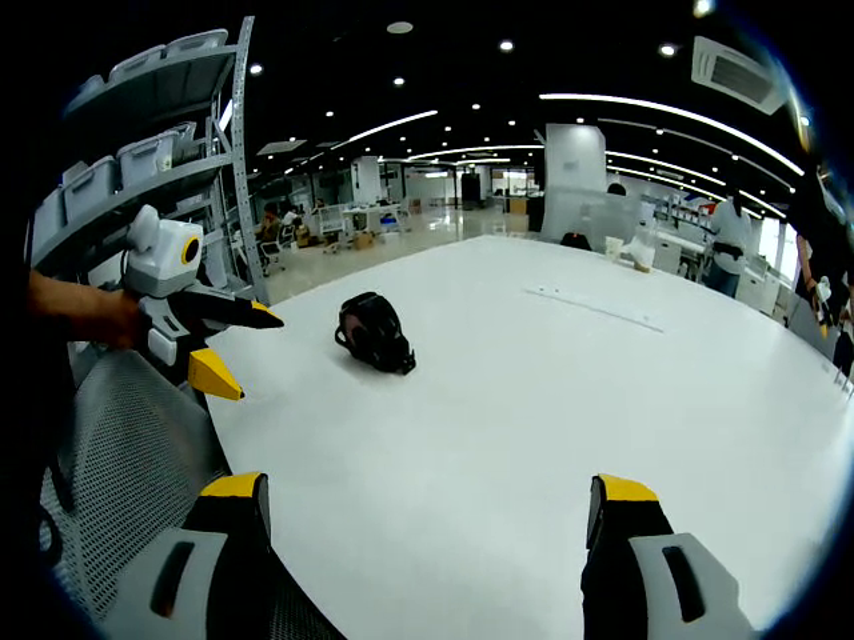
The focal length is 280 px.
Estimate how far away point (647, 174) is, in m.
3.992
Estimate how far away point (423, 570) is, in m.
0.141
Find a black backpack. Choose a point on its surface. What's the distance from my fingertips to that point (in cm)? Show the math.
Where the fingertips would meet: pixel (440, 469), depth ≈ 12.5 cm
Black backpack: pixel (375, 335), depth ≈ 32.3 cm
Forward = object depth − fingertip depth = 32.3 − 12.5 = 19.8 cm
Right of the fingertips ≈ -6.9 cm
Down from the fingertips ≈ -6.8 cm
Total distance = √(forward² + right² + down²) = √(19.8² + (-6.9)² + (-6.8)²) = 22.0 cm
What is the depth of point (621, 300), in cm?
50.5
